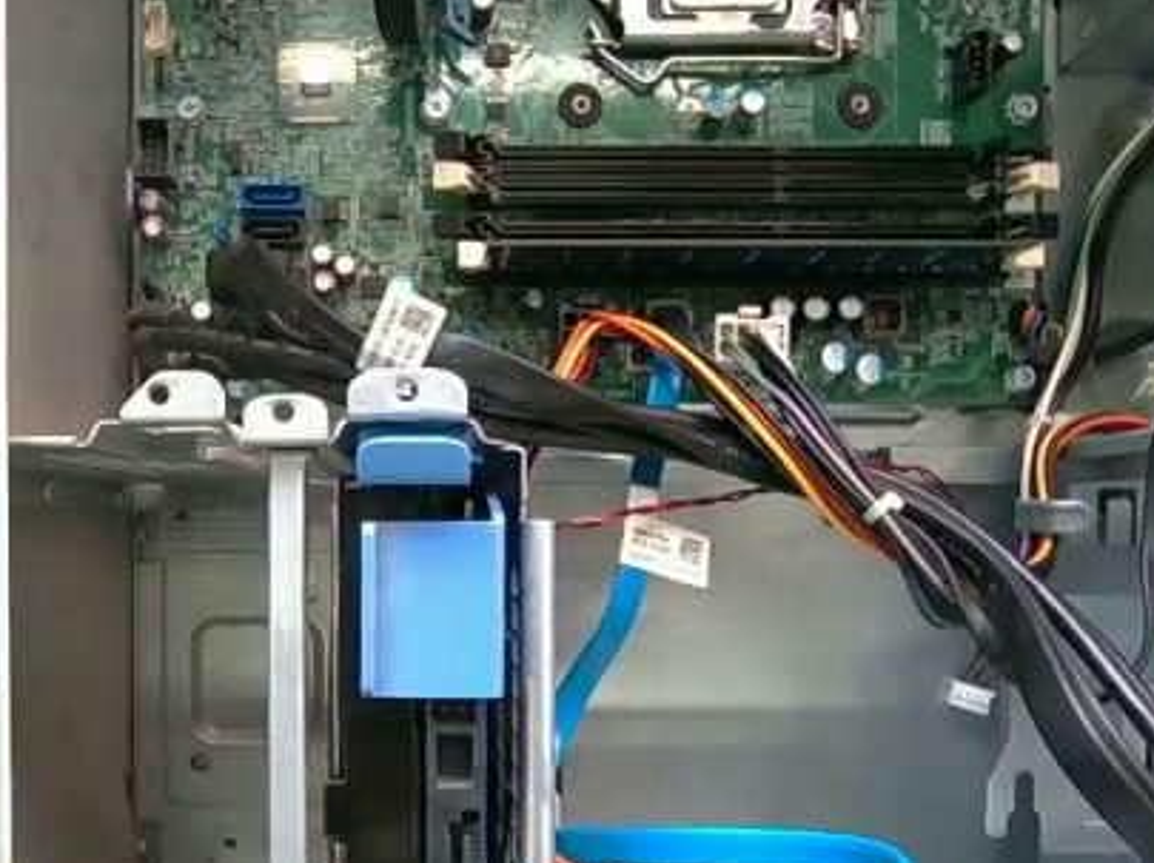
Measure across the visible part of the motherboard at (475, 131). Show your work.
Actual size ≈ 24.2 cm
Edges: (138, 131), (1047, 131)
Apparent size = 1047 - 138 = 909 px
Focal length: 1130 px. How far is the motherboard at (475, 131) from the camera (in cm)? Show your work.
Distance from the camera = focal length × actual size / apparent size = 1130 × 24.2 / 909 = 30.1 cm
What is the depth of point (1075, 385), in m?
0.310
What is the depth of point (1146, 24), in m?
0.280
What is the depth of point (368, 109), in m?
0.301
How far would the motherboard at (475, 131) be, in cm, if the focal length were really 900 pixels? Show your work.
Distance from the camera = focal length × actual size / apparent size = 900 × 24.2 / 909 = 24.0 cm
